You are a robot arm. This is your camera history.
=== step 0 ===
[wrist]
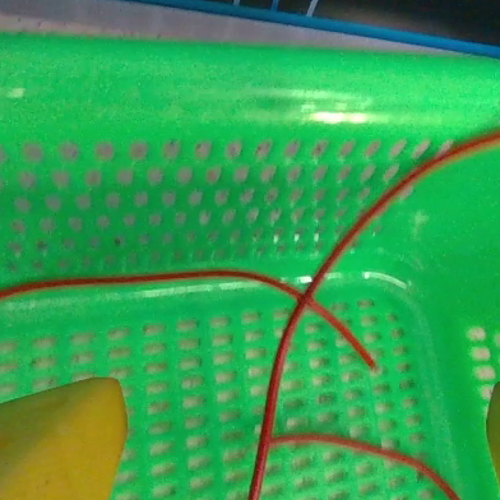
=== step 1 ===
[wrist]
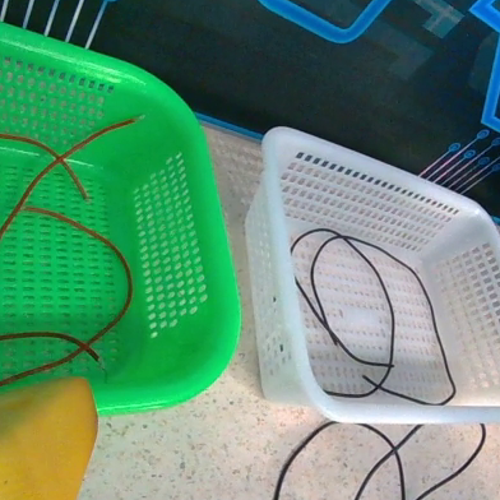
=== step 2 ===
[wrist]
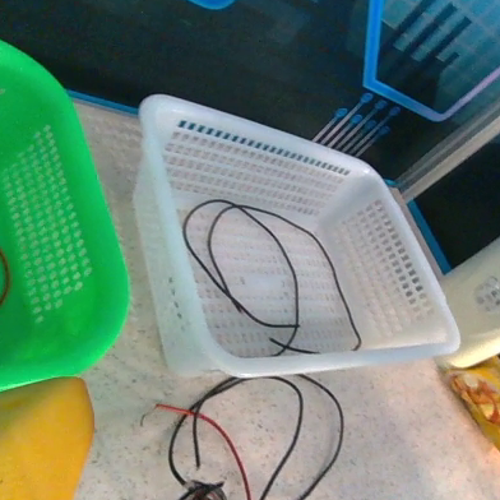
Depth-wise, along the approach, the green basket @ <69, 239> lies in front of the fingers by 22.6 cm.
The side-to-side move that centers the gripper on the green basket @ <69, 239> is 16.2 cm to the left.
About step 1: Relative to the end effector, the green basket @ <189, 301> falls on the left.
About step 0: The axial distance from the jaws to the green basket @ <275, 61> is 4.5 cm.
